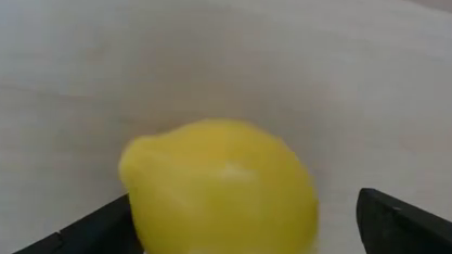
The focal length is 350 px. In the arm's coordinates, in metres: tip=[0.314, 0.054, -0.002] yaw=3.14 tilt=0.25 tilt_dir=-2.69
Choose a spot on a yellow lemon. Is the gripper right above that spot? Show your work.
Yellow lemon: at (221, 207)
Going straight down, the gripper lands at: (243, 203)
Error right in the picture: about -0.012 m
Error up in the picture: about 0.008 m
Picture right, in the arm's axes = (cos(yaw), sin(yaw)) = (cos(3.14), sin(3.14)) = (-1.000, 0.002)
Picture up, in the arm's axes = (-sin(yaw), cos(yaw)) = (-0.002, -1.000)
Move = error right * picture right + error up * picture up = -0.012 * (-1.000, 0.002) + 0.008 * (-0.002, -1.000) = (0.012, -0.008) m
New position = tip + move = (0.314, 0.054) + (0.012, -0.008) = (0.326, 0.046) m
Distance to move = sqrt(0.012^2 + (-0.008)^2) = 0.014 m
Lined up (within 0.02 m)? 0.014 < 0.02, so yes
